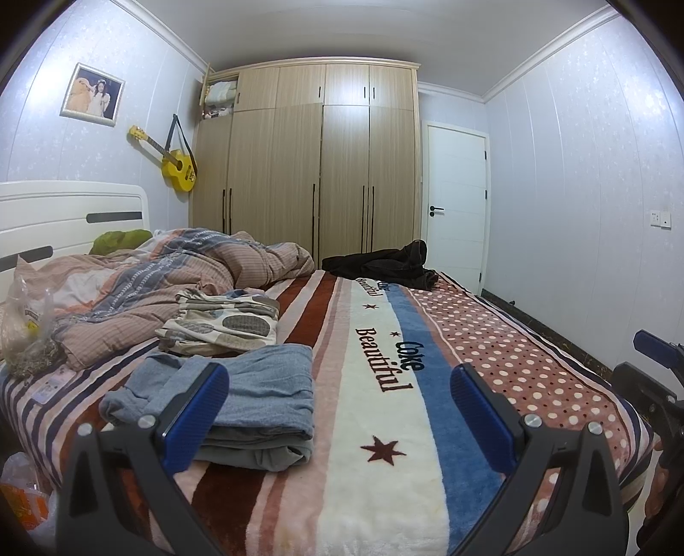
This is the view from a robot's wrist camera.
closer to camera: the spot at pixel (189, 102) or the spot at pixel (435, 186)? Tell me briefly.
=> The spot at pixel (189, 102).
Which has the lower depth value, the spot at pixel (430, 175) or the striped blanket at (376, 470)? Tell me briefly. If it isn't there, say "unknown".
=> The striped blanket at (376, 470) is in front.
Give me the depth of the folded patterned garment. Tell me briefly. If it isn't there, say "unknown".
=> About 0.58 meters.
